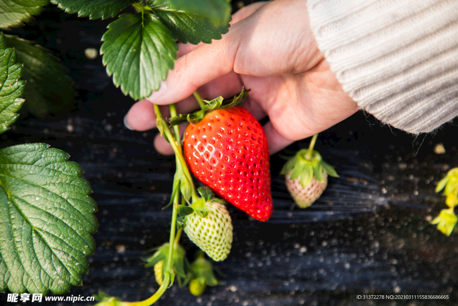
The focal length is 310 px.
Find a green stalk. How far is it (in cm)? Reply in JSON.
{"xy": [176, 151], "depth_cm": 14.0}
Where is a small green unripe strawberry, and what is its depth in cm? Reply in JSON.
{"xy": [210, 229], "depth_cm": 14.3}
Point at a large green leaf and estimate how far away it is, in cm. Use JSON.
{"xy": [137, 53], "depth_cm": 12.6}
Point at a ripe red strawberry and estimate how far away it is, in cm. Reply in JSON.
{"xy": [231, 158], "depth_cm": 14.1}
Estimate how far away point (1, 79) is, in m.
0.13
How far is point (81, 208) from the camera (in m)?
0.14
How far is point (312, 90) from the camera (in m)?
0.16
